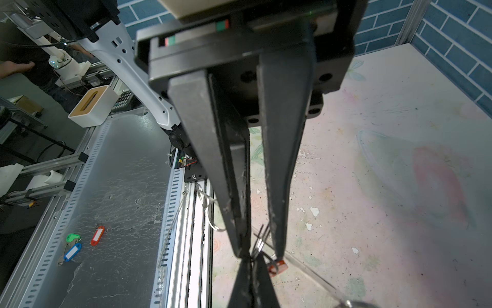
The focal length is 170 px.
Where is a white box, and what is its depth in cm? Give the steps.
Location: (89, 113)
Edge pixels: (80, 125), (109, 88)
Span in the image = √((109 - 80)² + (125 - 88)²) = 47 px
Actual span ≈ 19.4 cm
Depth = focal length × actual span / span in the image = 170 × 19.4 / 47 = 70.2 cm
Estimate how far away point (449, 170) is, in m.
0.38
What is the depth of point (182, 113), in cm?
7.3
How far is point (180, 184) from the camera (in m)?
0.51
